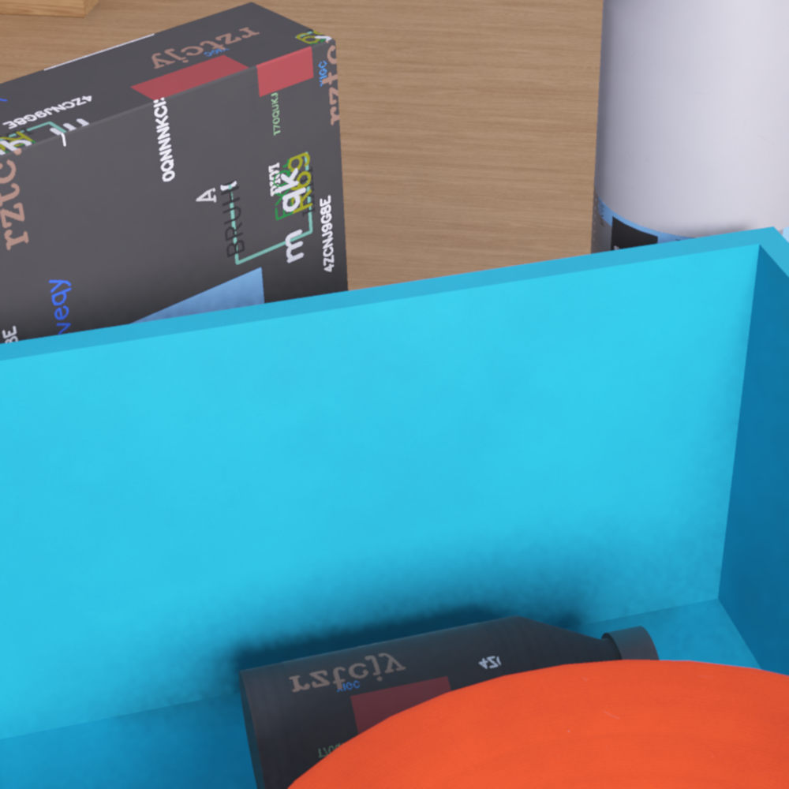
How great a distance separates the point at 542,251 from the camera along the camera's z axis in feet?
7.36

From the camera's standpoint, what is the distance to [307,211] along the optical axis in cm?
67.7

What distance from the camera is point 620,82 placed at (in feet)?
1.94

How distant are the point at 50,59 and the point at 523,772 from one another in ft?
8.40

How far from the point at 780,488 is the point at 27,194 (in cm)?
29.2

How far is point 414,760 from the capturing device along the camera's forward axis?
0.46 metres

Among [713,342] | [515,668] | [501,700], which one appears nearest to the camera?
[501,700]

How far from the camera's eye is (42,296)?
606 millimetres

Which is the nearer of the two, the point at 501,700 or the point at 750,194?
the point at 501,700

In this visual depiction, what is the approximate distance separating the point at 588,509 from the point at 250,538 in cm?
13.1

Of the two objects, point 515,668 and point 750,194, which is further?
point 750,194

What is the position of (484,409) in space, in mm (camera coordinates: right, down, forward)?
(32, 6, 580)

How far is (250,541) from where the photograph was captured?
58.8 cm

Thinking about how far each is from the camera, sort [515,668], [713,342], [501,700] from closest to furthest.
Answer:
1. [501,700]
2. [515,668]
3. [713,342]

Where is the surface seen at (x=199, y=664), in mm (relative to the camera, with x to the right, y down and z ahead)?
(-74, 103, 615)

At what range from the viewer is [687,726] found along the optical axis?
0.46m

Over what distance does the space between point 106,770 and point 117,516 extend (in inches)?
3.99

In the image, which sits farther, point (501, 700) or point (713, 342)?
point (713, 342)

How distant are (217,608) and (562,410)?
148 mm

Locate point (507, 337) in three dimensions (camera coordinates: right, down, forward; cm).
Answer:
(4.0, -2.0, 56.5)

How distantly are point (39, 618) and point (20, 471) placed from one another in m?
0.07

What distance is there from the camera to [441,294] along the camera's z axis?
548 mm

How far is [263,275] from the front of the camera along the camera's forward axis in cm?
67.6
